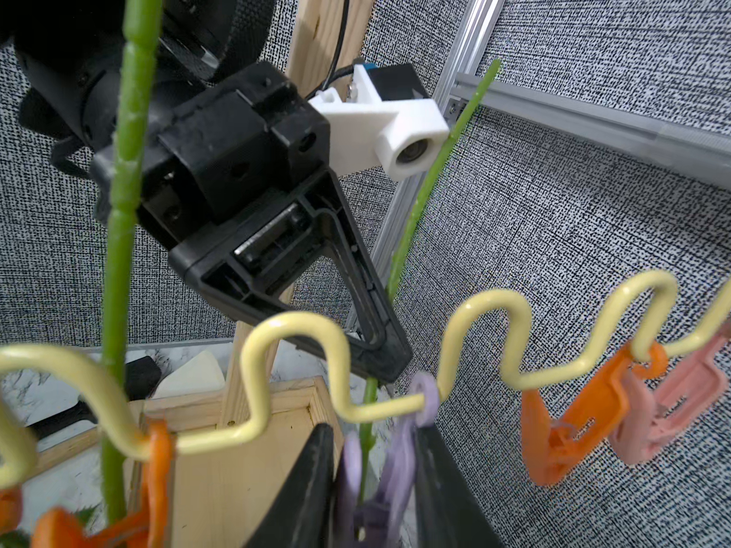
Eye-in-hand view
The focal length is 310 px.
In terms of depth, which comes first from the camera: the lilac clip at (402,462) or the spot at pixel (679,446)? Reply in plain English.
Looking at the lilac clip at (402,462) and the spot at pixel (679,446), the camera sits closer to the lilac clip at (402,462).

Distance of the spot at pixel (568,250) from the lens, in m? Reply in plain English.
The camera sees the spot at pixel (568,250) at a depth of 0.356 m.

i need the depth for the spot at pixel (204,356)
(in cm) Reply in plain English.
From the lens, the spot at pixel (204,356) is about 42.9 cm away.

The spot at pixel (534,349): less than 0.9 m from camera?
yes

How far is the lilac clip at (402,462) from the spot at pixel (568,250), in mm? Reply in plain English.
In the real scene, the lilac clip at (402,462) and the spot at pixel (568,250) are separated by 363 mm, point to point.

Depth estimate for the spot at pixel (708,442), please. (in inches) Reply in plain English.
The z-distance from the camera to the spot at pixel (708,442) is 10.0 in.

